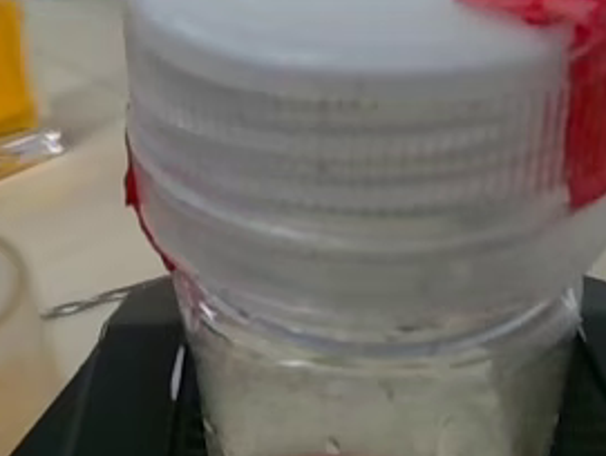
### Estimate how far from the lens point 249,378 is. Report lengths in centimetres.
That's 6.9 centimetres.

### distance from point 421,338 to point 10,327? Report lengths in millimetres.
Estimated: 197 millimetres.

